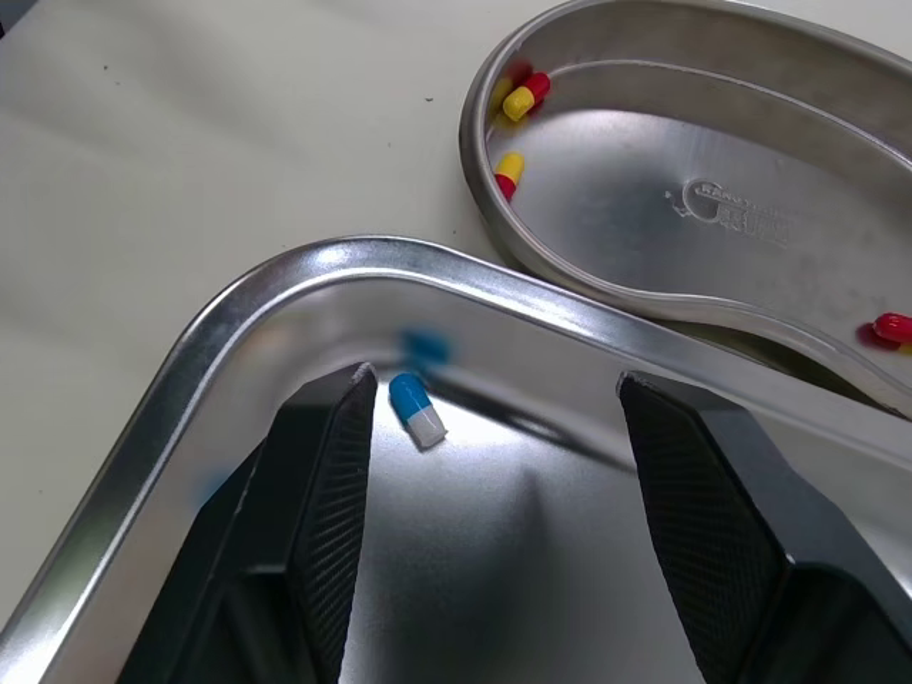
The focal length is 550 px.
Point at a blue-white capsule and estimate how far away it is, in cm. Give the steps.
Position in the image: (413, 406)
Opposite edges: (397, 377), (432, 444)
Apparent size = √((432 − 397)² + (444 − 377)²) = 76 px
True size ≈ 1.9 cm
Depth = focal length × true size ÷ apparent size = 550 × 1.9 ÷ 76 = 13.8 cm
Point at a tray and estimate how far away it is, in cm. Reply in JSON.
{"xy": [717, 148], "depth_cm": 18.8}
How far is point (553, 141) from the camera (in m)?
0.18
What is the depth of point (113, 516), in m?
0.10
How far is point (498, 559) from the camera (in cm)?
12.9
